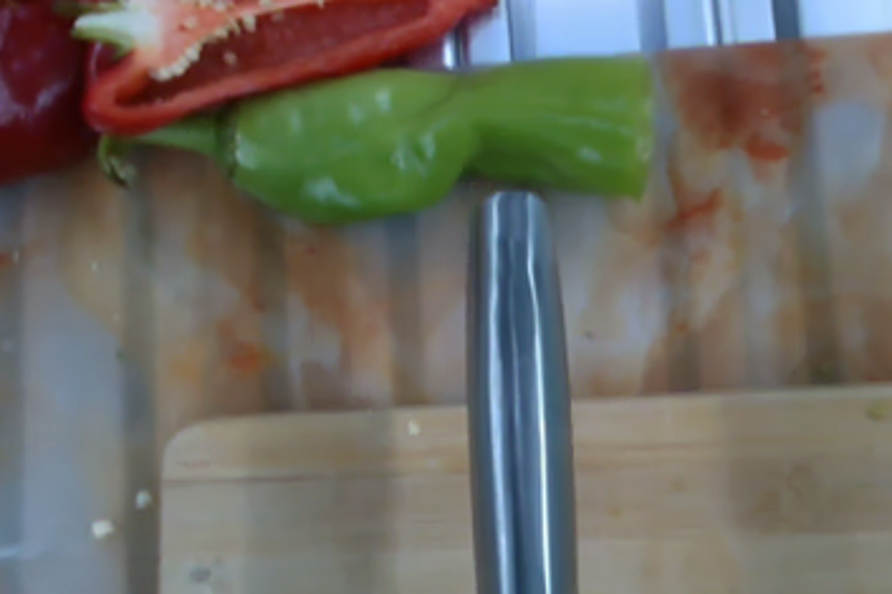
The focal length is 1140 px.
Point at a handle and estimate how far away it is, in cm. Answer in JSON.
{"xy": [519, 393], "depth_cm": 15.9}
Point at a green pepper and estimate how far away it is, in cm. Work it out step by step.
Pixel: (349, 150)
Edge pixels: (215, 159), (651, 121)
Span in pixels = √((651 − 215)² + (159 − 121)²) = 438 px
Real span ≈ 12.3 cm
Distance from the camera = focal length × real span / span in pixels = 1140 × 12.3 / 438 = 32.0 cm
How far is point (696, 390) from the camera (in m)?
0.33
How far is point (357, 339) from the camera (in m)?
0.34
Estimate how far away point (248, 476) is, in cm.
31.6
